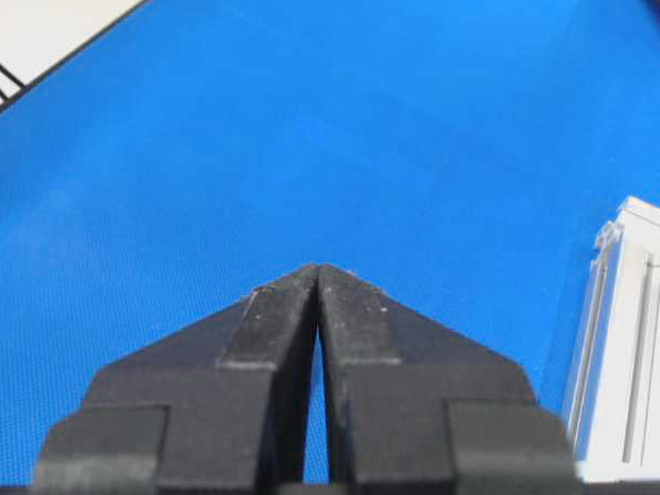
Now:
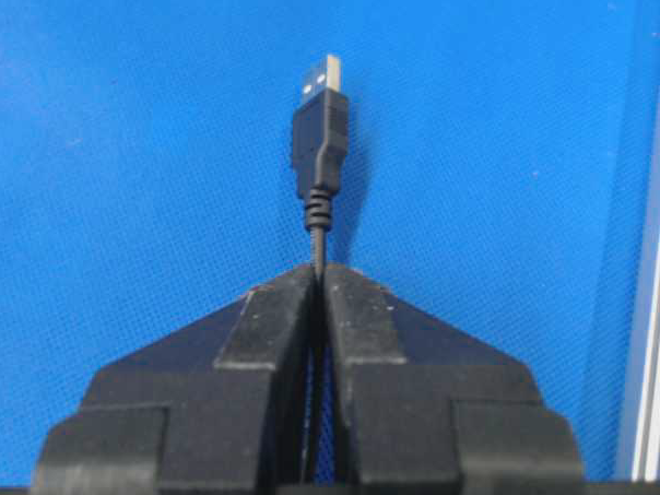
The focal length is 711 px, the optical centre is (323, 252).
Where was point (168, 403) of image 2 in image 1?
on the gripper
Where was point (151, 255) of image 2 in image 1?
hidden
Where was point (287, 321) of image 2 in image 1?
on the gripper
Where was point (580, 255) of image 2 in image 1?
hidden
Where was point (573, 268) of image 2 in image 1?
hidden
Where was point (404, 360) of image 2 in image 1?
on the gripper
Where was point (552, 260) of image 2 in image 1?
hidden
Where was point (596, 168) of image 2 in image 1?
hidden
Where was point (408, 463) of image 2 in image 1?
on the gripper
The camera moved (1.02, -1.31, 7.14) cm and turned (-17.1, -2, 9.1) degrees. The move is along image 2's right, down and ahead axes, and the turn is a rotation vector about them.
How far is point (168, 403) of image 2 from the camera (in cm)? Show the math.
Same point in image 1: it moves with the camera, so can't triangulate
Estimated depth ≈ 8.2 cm
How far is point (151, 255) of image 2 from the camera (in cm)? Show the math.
Same point in image 1: hidden, so can't triangulate
Estimated depth ≈ 17.5 cm
